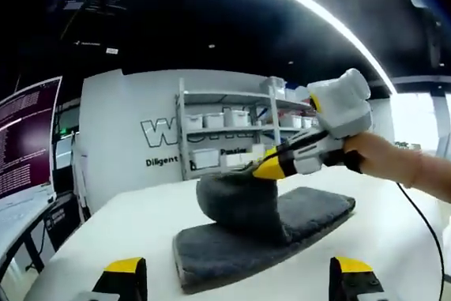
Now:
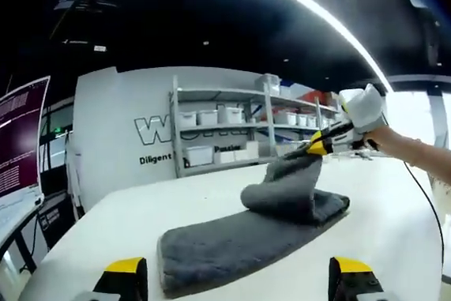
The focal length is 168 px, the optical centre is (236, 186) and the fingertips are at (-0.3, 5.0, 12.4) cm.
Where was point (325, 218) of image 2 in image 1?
[332, 218]
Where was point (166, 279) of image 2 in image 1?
[185, 274]
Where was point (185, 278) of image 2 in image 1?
[202, 274]
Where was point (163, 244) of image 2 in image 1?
[178, 242]
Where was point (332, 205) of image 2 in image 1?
[338, 205]
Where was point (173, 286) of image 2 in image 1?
[192, 281]
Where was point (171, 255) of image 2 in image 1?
[187, 253]
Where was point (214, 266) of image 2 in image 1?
[230, 263]
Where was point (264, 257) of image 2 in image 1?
[276, 255]
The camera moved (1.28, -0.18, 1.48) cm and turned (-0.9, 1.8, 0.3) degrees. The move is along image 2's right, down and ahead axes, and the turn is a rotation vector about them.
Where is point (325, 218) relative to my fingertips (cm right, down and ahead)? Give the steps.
Same point in image 1: (332, 218)
Lens distortion: too large to triangulate
Depth ≈ 26.1 cm
Right of the camera ≈ 15.6 cm
Down from the camera ≈ 5.5 cm
From the fingertips = (right, down, depth) − fingertips = (15.6, 5.5, 26.1) − (-0.3, 5.0, 12.4) = (15.9, 0.5, 13.7) cm
Is that point where the fingertips would close? no
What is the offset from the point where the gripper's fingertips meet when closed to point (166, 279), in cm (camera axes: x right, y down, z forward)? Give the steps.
Same point in image 1: (185, 274)
Lens distortion: too large to triangulate
Depth ≈ 15.5 cm
Right of the camera ≈ -7.9 cm
Down from the camera ≈ 10.3 cm
From the fingertips = (right, down, depth) − fingertips = (-7.9, 10.3, 15.5) − (-0.3, 5.0, 12.4) = (-7.6, 5.3, 3.1) cm
Is that point where the fingertips would close? no
